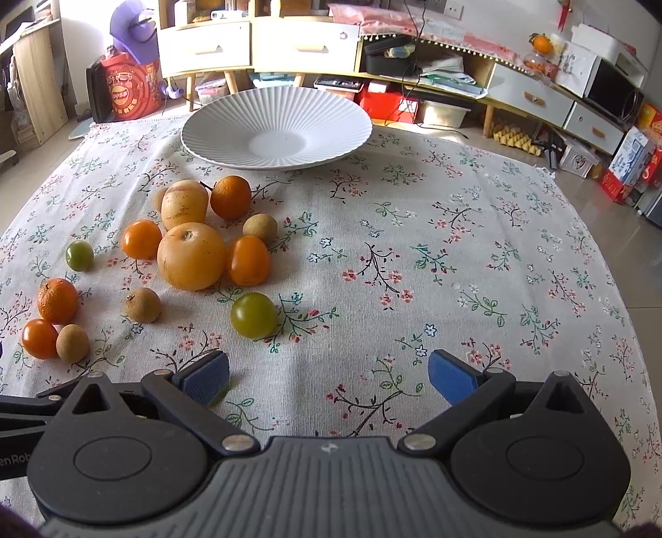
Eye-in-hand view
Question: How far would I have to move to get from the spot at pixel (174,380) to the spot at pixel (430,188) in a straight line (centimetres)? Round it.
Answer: Roughly 30 centimeters in a straight line.

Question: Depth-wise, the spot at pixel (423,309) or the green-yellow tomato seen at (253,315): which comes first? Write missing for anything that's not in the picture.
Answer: Pretty sure it's the green-yellow tomato seen at (253,315).

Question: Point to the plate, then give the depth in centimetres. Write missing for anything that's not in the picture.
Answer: (277,128), 35 centimeters

